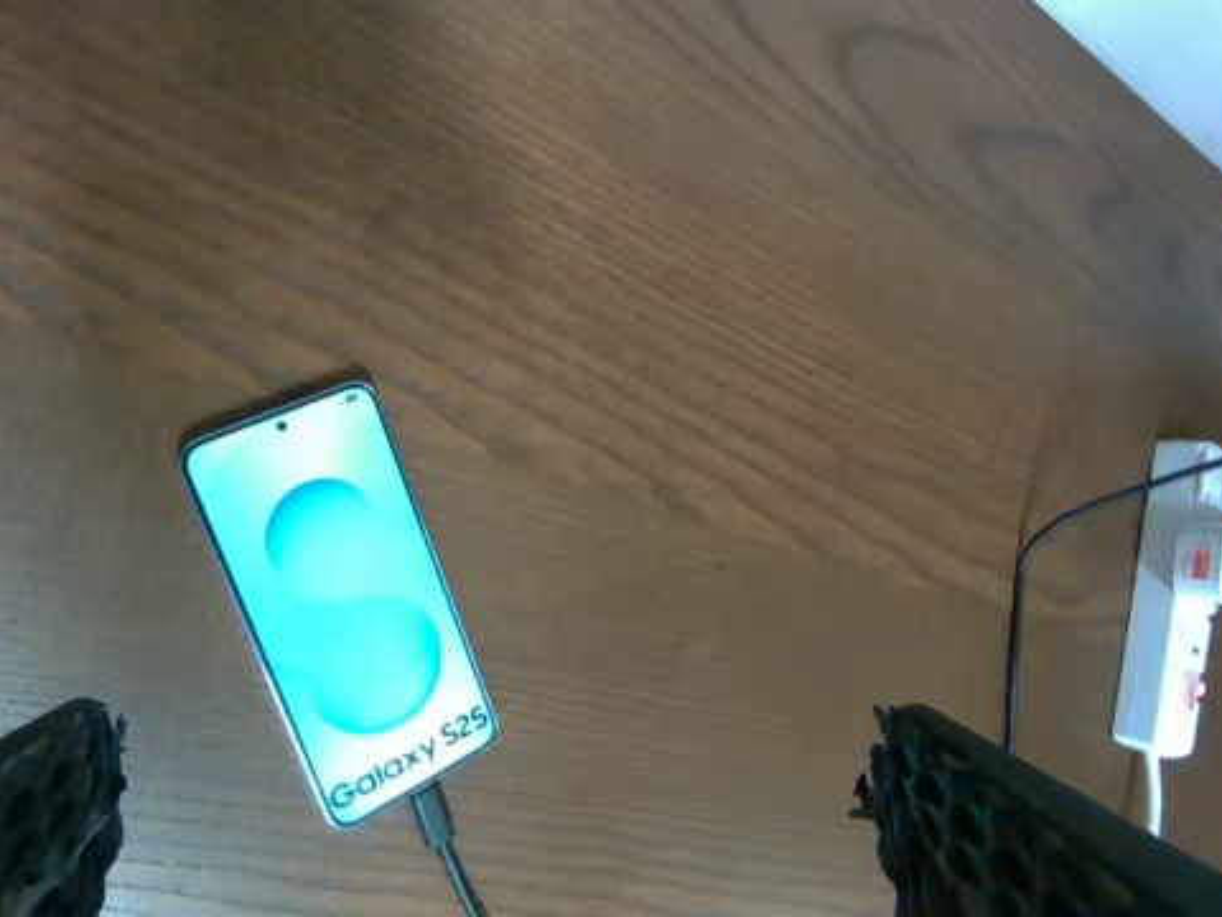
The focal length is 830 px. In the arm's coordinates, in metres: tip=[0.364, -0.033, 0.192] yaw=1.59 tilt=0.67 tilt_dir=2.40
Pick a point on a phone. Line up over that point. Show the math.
Phone: pixel (301, 492)
Going straight down, the gripper lands at: (194, 567)
Error right in the picture ~ 0.032 m
Error up in the picture ~ 0.024 m
Picture right, in the arm's axes = (cos(yaw), sin(yaw)) = (cos(1.59), sin(1.59)) = (-0.019, 1.000)
Picture up, in the arm's axes = (-sin(yaw), cos(yaw)) = (-1.000, -0.019)
Move = error right * picture right + error up * picture up = 0.032 * (-0.019, 1.000) + 0.024 * (-1.000, -0.019) = (-0.025, 0.032) m
Goal = tip + move = (0.364, -0.033) + (-0.025, 0.032) = (0.339, -0.001) m
Distance to move = sqrt((-0.025)**2 + 0.032**2) = 0.041 m
Lined up to begin with (within 0.02 m)? 0.041 >= 0.02, so no
